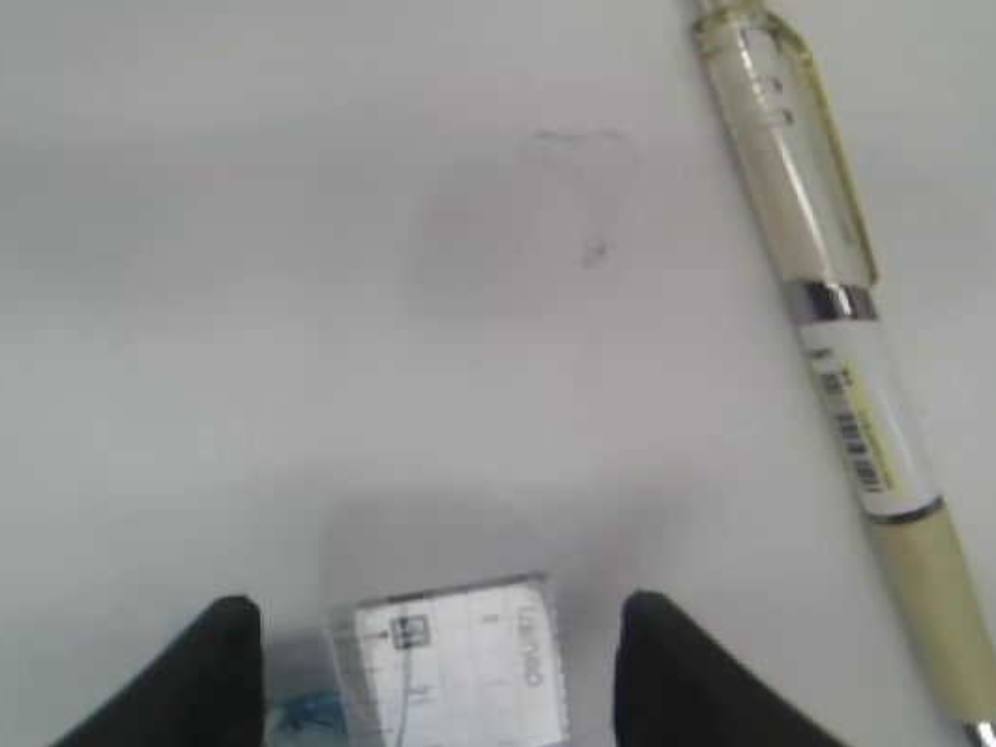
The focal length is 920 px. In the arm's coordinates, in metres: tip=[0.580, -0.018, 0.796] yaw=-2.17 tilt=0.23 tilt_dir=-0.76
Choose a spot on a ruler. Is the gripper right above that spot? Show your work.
Ruler: pixel (450, 673)
Going straight down, the gripper lands at: (440, 662)
Error right in the picture ≈ 0.001 m
Error up in the picture ≈ -0.001 m
Picture right, in the arm's axes = (cos(yaw), sin(yaw)) = (cos(-2.17), sin(-2.17)) = (-0.564, -0.826)
Picture up, in the arm's axes = (-sin(yaw), cos(yaw)) = (0.826, -0.564)
Move = error right × picture right + error up × picture up = 0.001 × (-0.564, -0.826) + (-0.001) × (0.826, -0.564) = (-0.001, 0.000) m
Target = tip + move = (0.580, -0.018) + (-0.001, 0.000) = (0.579, -0.018) m
Distance to move = √((-0.001)² + 0.000²) = 0.001 m
Lined up (within 0.02 m)? 0.001 < 0.02, so yes
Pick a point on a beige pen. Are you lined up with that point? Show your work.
Beige pen: pixel (757, 60)
Going straight down, the gripper lands at: (440, 662)
Error right in the picture ≈ 0.046 m
Error up in the picture ≈ 0.082 m
Picture right, in the arm's axes = (cos(yaw), sin(yaw)) = (cos(-2.17), sin(-2.17)) = (-0.564, -0.826)
Picture up, in the arm's axes = (-sin(yaw), cos(yaw)) = (0.826, -0.564)
Move = error right × picture right + error up × picture up = 0.046 × (-0.564, -0.826) + 0.082 × (0.826, -0.564) = (0.042, -0.084) m
Target = tip + move = (0.580, -0.018) + (0.042, -0.084) = (0.622, -0.102) m
Distance to move = √(0.042² + (-0.084)²) = 0.094 m
Lined up (within 0.02 m)? 0.094 ≥ 0.02, so no
